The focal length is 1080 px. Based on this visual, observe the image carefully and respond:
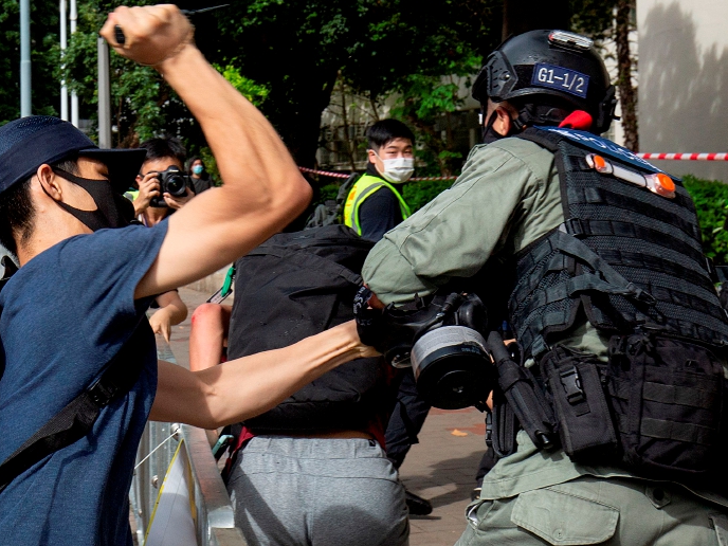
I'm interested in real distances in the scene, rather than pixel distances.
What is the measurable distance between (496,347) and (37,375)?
1008mm

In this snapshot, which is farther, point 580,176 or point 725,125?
point 725,125

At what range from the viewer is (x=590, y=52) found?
274cm

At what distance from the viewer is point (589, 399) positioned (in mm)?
2244

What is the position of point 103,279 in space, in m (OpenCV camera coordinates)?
(-0.48, 0.01, 1.99)

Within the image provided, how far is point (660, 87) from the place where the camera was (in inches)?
673

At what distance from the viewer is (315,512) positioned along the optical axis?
3.02m

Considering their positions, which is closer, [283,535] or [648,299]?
[648,299]

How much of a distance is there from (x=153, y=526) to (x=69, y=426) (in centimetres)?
96

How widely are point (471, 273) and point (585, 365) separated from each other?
0.33 metres

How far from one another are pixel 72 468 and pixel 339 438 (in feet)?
4.12

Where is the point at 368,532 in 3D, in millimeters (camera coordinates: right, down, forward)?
(13, 732, 3036)

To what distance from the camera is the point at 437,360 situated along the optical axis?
2.28 metres

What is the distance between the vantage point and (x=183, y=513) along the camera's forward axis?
9.48ft

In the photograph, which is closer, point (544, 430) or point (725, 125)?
point (544, 430)

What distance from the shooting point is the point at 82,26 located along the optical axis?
3087 centimetres

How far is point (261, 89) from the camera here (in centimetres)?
2559

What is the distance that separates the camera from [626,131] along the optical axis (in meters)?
22.4

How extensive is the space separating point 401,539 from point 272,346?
681 mm

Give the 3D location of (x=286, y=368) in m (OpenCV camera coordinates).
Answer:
(-0.19, 0.24, 2.68)

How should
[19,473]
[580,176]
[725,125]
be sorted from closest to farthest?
[19,473], [580,176], [725,125]

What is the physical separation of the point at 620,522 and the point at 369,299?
29.4 inches

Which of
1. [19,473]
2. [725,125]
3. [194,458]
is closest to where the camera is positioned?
[19,473]
